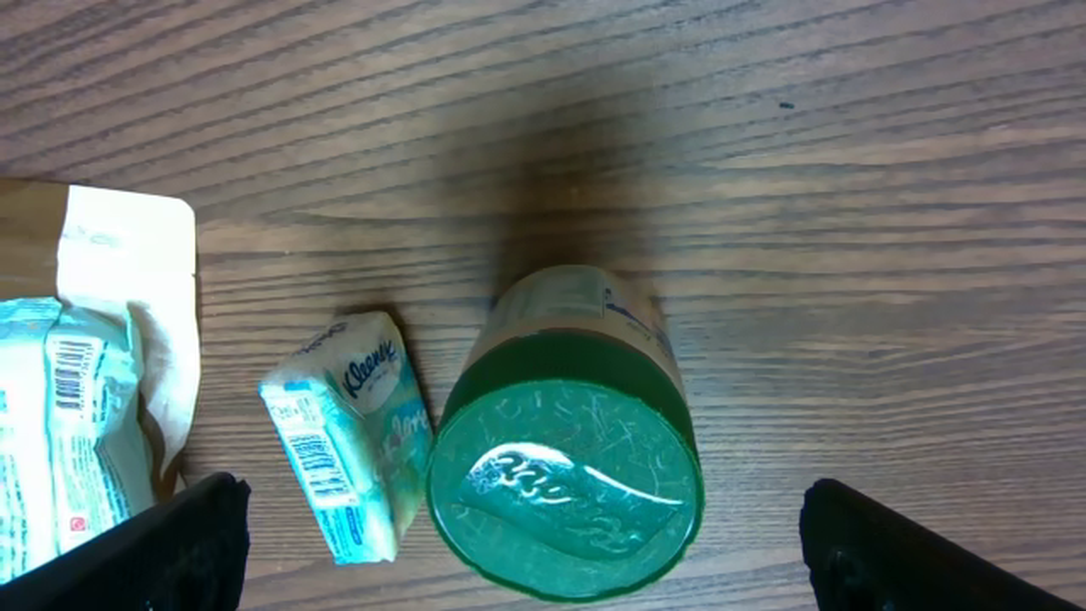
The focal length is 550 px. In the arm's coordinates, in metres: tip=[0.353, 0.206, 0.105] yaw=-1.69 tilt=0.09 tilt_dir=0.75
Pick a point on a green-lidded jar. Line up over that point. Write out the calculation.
Green-lidded jar: at (564, 484)
Spot straight below the gripper: (546, 419)
Error right in the image ≈ 0.004 m
Error up in the image ≈ -0.017 m
Image right, in the arm's axes = (cos(yaw), sin(yaw)) = (cos(-1.69), sin(-1.69)) = (-0.119, -0.993)
Image up, in the arm's axes = (-sin(yaw), cos(yaw)) = (0.993, -0.119)
Move = error right · image right + error up · image up = 0.004 · (-0.119, -0.993) + (-0.017) · (0.993, -0.119) = (-0.017, -0.002) m
Goal = tip + move = (0.353, 0.206) + (-0.017, -0.002) = (0.336, 0.204) m
Distance to move = √((-0.017)² + (-0.002)²) = 0.017 m
Already lined up (within 0.02 m)? 0.017 < 0.02, so yes
